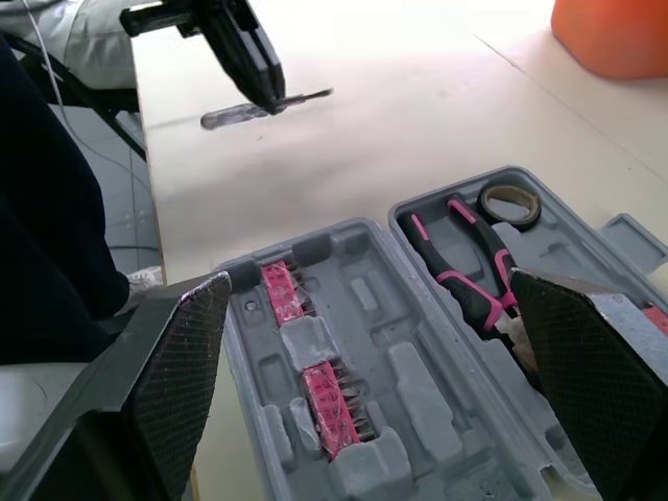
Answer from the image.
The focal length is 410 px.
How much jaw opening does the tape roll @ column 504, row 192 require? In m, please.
0.046
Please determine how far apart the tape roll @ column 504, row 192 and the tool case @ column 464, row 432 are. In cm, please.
18.5
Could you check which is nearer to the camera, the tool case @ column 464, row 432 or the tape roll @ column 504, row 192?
tool case
